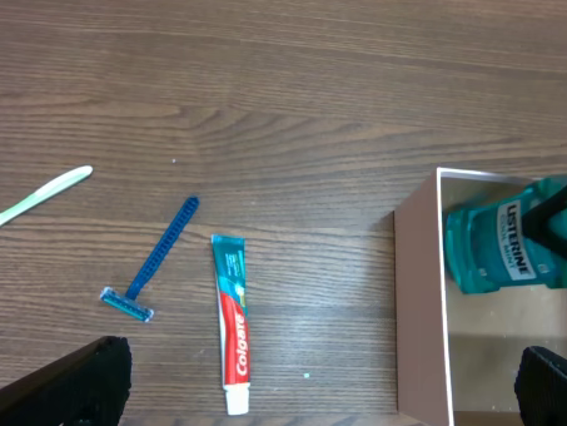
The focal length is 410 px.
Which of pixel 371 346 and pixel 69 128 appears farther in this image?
pixel 69 128

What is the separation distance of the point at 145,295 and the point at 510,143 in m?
0.41

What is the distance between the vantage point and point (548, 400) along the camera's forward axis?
0.08 metres

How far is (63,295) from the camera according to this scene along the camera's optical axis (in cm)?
35.3

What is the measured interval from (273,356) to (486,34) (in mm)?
449

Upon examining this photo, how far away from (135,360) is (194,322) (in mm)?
53

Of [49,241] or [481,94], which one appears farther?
[481,94]

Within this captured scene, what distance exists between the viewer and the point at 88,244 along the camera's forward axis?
367 millimetres

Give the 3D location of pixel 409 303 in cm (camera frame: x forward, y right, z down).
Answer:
(33.1, 10.6, 7.6)

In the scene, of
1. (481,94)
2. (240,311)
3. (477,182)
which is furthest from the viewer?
(481,94)

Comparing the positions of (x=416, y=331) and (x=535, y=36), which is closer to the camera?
(x=416, y=331)

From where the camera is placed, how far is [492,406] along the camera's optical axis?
34.1 centimetres

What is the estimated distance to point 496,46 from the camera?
1.557ft

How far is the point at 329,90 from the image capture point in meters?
0.44

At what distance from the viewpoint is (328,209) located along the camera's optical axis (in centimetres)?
39.2

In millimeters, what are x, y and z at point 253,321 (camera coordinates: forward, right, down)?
(355, -25, 94)

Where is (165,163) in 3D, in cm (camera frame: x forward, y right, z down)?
(39.7, -11.0, -4.7)

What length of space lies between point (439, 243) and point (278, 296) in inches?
5.96

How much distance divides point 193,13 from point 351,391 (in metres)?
0.42

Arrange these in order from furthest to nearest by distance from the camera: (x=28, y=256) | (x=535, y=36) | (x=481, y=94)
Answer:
(x=535, y=36) > (x=481, y=94) > (x=28, y=256)

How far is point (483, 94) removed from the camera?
1.478ft

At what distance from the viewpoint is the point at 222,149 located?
0.41 metres

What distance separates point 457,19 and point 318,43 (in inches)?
7.24
